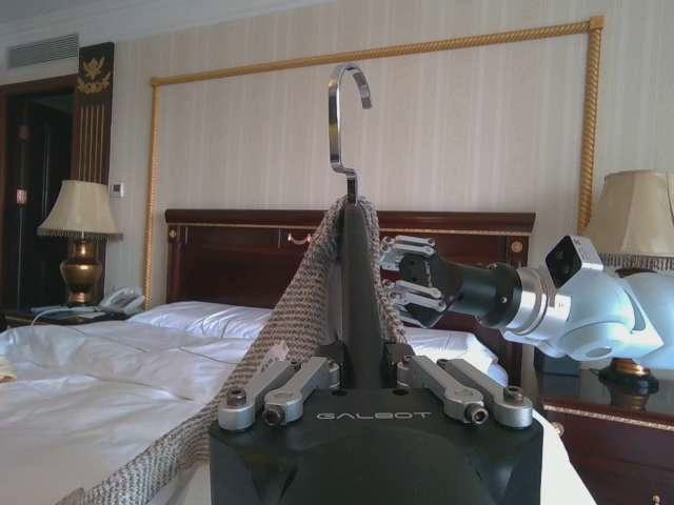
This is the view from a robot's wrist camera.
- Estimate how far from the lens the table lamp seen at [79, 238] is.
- approximately 7.9 ft
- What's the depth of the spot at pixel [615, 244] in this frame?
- approximately 4.4 ft
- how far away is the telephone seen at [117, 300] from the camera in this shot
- approximately 7.6 ft
